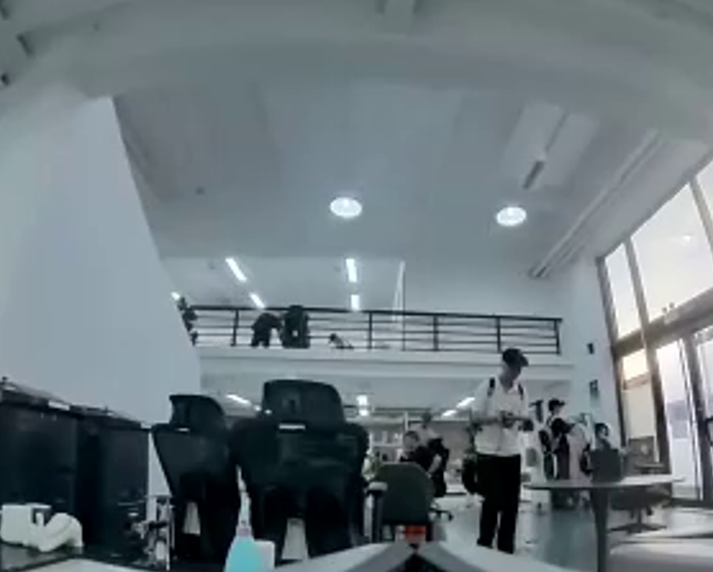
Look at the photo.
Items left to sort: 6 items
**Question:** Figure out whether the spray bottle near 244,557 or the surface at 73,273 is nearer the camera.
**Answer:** Between the spray bottle near 244,557 and the surface at 73,273, the nearer to the camera turns out to be the spray bottle near 244,557.

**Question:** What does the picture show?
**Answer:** A bright, high-ceilinged indoor space with dark office chairs, several people and an upper level behind a railing.

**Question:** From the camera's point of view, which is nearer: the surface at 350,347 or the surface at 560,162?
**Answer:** When the surface at 350,347 and the surface at 560,162 are compared by distance to the camera, the closer is the surface at 560,162.

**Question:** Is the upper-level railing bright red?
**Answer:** No, the railing is dark.

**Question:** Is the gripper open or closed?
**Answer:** The gripper looks closed, with its tips meeting at the bottom of the view.

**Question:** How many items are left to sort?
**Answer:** 6 items

